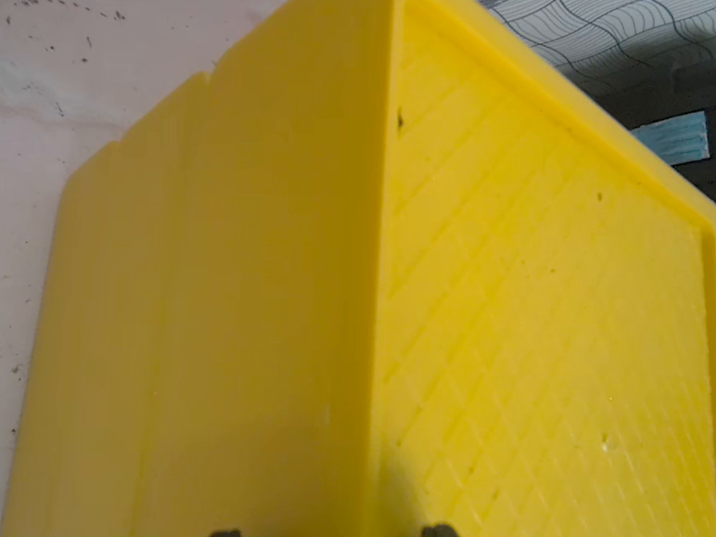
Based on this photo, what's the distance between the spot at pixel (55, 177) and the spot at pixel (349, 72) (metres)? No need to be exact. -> Approximately 0.22 metres.
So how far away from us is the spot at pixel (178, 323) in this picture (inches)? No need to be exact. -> Around 5 inches.
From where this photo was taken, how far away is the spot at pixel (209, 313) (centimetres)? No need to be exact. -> I'd say 12 centimetres.
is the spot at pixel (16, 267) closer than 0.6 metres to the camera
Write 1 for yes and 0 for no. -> 1
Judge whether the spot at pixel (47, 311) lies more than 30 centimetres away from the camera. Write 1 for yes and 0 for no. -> 0
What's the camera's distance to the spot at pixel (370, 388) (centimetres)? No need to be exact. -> Around 8 centimetres.
